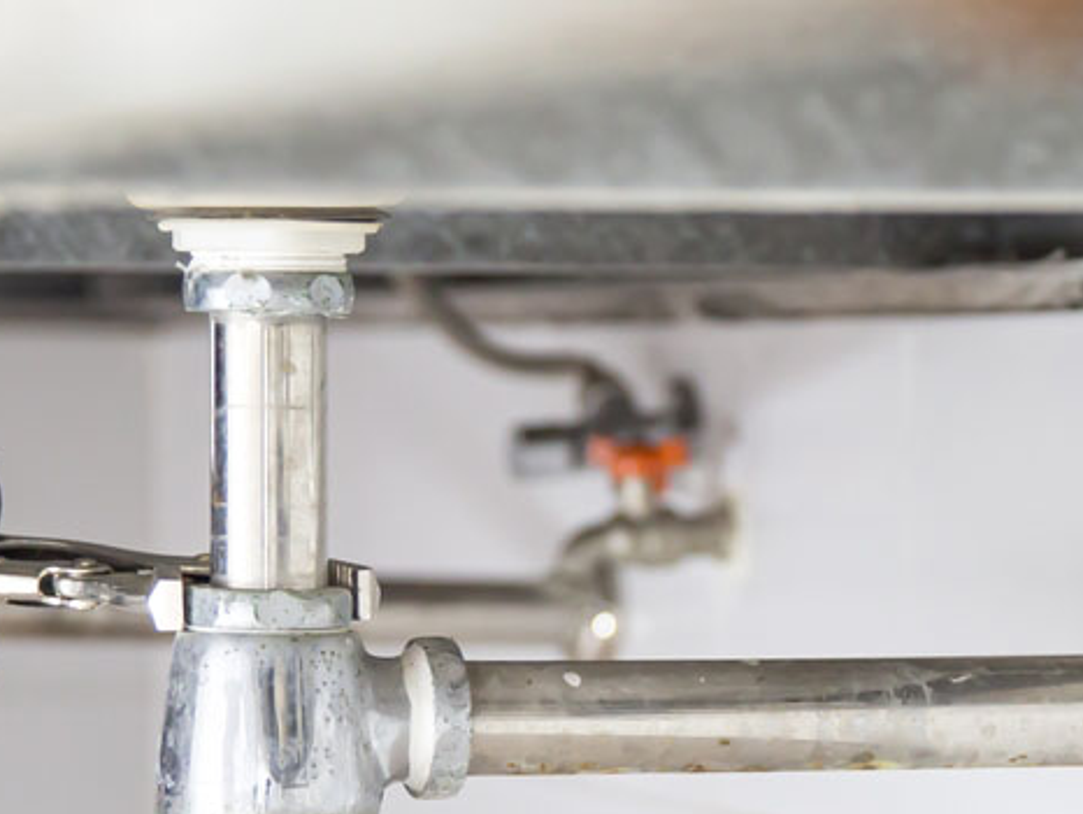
Of the metal drain pipe located at x=270, y=594 and the horizontal drain pipe located at x=400, y=615, the camera is farther from the horizontal drain pipe.
Along the camera's viewing axis, the pipe slip nut located at x=438, y=717 is 1008 mm out.
From the metal drain pipe located at x=270, y=594 to the horizontal drain pipe located at x=400, y=615 it is 631 mm.
The estimate for the length of the pipe slip nut located at x=438, y=717 is 43 mm.
